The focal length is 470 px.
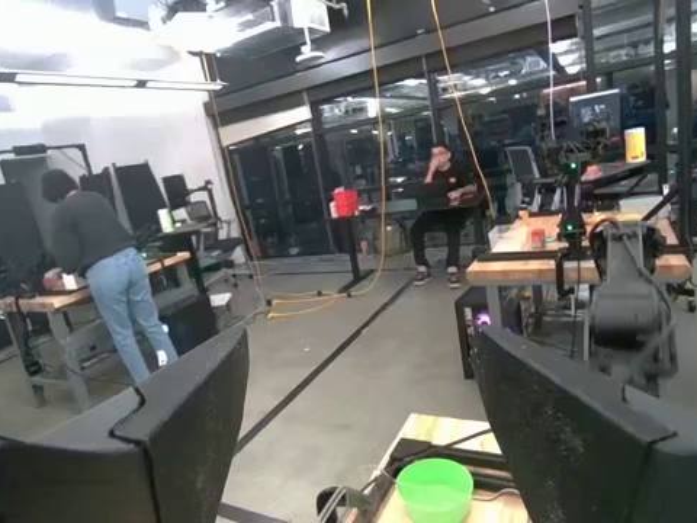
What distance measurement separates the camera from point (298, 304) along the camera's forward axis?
4.773m

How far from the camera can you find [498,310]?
2095 mm

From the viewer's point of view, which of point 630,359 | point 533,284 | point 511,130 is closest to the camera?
point 630,359

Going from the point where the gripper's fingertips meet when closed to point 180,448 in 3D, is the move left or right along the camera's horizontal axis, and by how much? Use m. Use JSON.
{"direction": "left", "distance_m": 0.029}

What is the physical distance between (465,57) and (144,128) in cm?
357.6

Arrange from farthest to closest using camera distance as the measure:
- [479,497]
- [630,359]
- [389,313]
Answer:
1. [389,313]
2. [479,497]
3. [630,359]

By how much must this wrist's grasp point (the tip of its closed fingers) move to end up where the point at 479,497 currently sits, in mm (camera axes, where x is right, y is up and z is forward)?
(206, -360, 650)

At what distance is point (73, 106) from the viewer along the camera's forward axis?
465.5 centimetres

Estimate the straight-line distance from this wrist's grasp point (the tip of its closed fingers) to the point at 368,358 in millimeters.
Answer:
3311

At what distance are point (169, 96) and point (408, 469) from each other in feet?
18.322

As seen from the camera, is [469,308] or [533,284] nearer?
[533,284]

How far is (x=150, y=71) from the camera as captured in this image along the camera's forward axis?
502.1 centimetres

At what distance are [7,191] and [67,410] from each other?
79.90 inches

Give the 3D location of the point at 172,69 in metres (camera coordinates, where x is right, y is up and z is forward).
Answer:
(-2.017, 2.195, 5.257)

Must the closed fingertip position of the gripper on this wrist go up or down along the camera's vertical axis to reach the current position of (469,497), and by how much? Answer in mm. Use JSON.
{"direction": "down", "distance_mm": 335}

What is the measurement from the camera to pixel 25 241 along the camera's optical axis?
3.933 m

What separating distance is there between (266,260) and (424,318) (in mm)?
2802

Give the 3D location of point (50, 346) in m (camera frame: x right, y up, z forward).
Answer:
(-2.331, -0.663, 3.523)

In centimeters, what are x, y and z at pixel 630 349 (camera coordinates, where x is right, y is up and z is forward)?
(30.2, -9.4, 51.4)

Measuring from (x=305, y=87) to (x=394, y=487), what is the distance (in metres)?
5.332

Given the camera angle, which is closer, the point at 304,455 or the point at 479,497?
the point at 479,497

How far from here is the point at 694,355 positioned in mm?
2686

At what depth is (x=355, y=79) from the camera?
17.587 feet

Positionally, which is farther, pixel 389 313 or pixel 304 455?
pixel 389 313

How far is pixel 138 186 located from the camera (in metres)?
4.396

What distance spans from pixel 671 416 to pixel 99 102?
572.4 cm

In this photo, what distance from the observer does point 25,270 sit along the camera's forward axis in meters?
3.286
